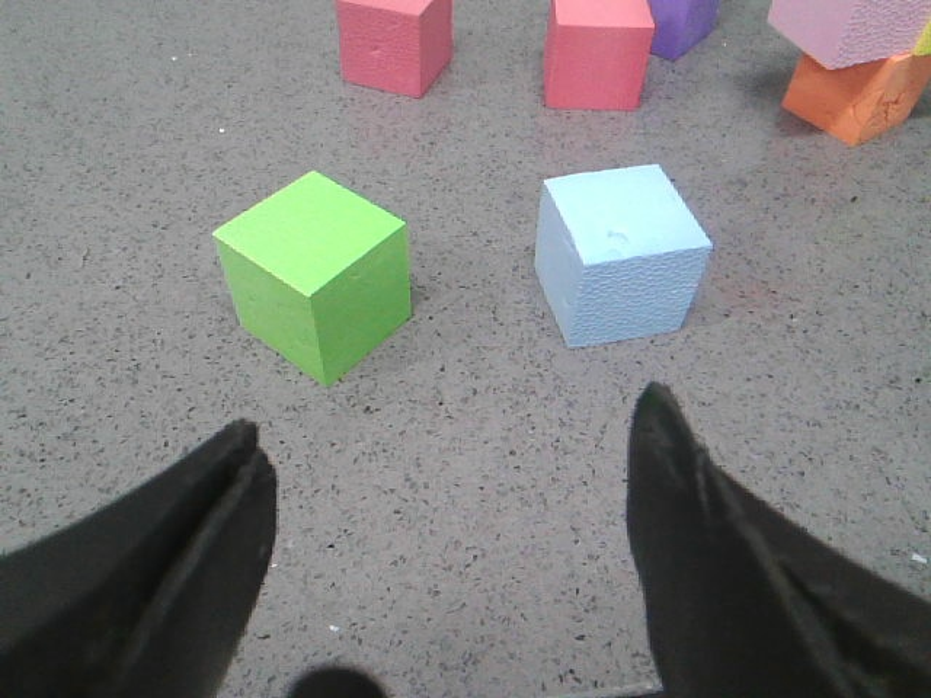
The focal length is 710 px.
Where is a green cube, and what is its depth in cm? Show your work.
Pixel: (314, 262)
Opposite edges: (261, 203), (382, 341)
Size in pixels = √((382 − 261)² + (341 − 203)²) = 184 px
Real size ≈ 8.4 cm
Depth = focal length × real size / size in pixels = 710 × 8.4 / 184 = 32.4 cm
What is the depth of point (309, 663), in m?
0.251
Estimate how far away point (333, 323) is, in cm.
30.8
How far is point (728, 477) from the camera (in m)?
0.093
